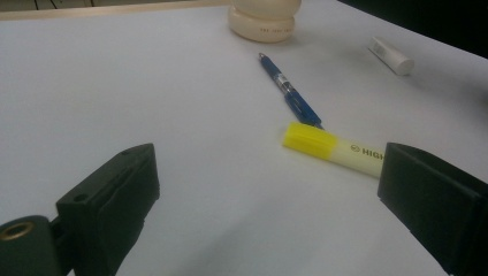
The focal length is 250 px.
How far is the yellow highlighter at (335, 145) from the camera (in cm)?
21.3
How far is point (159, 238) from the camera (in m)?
0.144
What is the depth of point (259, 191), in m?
0.177
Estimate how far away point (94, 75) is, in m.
0.250
